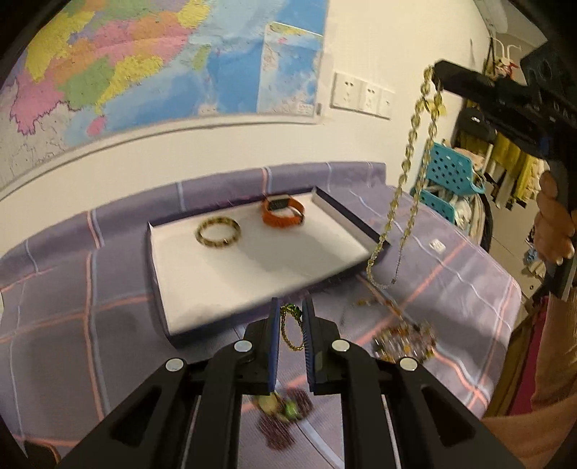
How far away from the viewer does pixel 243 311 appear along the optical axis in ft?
0.631

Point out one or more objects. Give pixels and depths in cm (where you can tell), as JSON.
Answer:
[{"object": "purple cloth", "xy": [72, 307]}, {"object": "tray", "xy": [173, 289], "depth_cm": 22.6}]

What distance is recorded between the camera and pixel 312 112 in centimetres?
40.2

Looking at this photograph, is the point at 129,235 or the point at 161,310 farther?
the point at 129,235

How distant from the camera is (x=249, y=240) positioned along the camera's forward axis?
0.305m

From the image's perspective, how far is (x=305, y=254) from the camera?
29.9cm

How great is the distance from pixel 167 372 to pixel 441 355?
0.884ft

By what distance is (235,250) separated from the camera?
287mm

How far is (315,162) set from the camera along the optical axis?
0.489 metres

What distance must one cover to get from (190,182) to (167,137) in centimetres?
9.1

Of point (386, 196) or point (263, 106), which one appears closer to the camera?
point (263, 106)

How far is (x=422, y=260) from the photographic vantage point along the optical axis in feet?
1.057

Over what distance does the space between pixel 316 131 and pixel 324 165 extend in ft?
0.283

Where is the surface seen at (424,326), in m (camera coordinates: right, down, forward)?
(0.167, 0.095, 0.223)

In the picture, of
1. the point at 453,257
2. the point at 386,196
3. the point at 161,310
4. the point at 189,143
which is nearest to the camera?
the point at 161,310

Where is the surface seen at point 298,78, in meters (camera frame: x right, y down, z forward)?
(0.017, -0.329, 0.334)

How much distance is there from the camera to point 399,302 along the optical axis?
0.253m

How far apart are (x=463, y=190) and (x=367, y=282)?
30.01 inches
